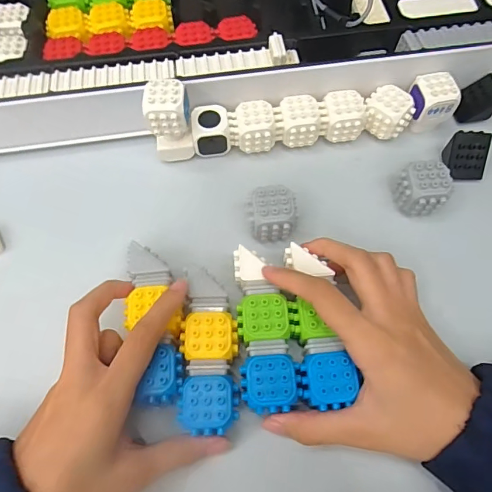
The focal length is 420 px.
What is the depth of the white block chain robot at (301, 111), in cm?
33.6
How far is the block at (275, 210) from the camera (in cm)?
32.0
